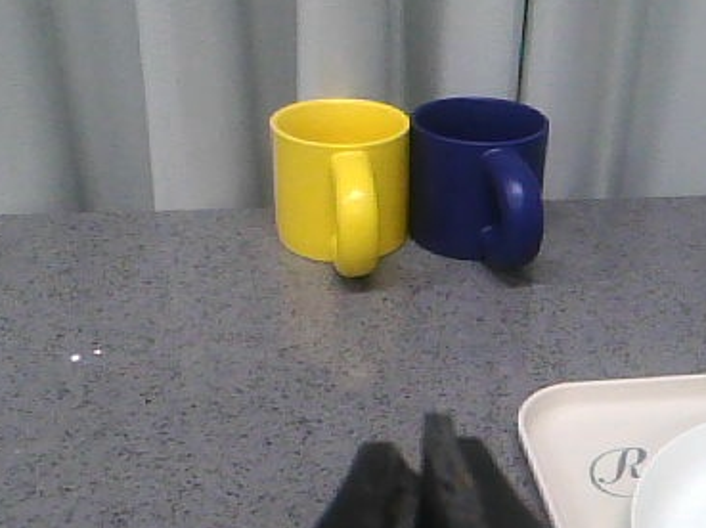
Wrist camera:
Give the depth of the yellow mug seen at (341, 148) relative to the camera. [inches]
It's roughly 22 inches from the lens.
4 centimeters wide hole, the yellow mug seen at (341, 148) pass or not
no
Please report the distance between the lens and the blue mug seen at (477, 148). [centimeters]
Somewhere near 57 centimeters.
